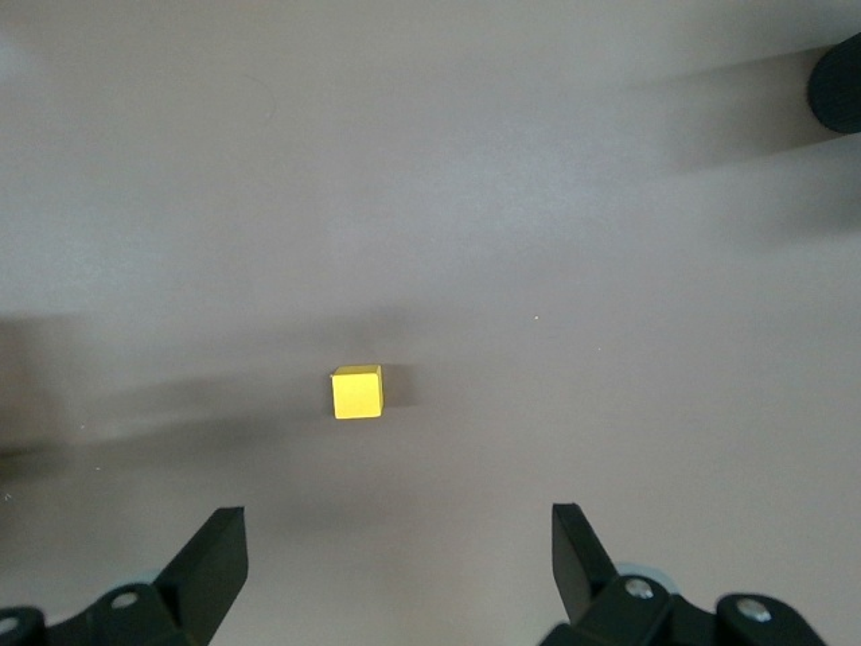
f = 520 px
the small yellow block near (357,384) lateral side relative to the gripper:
left
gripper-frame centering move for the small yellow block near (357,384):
left by 3 in, down by 2 in
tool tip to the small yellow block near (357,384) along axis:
16 in
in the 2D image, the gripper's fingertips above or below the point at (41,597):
above
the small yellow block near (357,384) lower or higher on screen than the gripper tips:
higher
